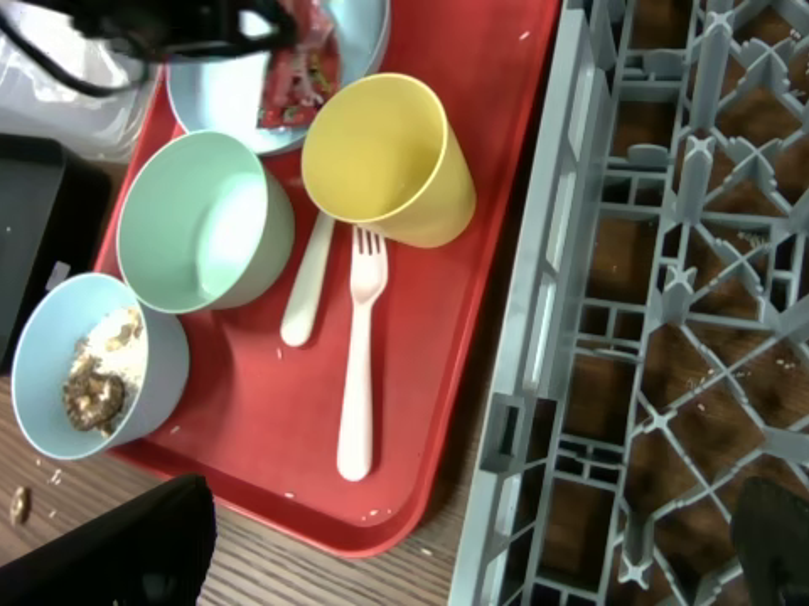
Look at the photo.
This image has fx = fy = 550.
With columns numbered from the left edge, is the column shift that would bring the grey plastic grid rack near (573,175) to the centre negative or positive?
negative

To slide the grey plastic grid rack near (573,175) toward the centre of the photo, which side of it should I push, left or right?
right

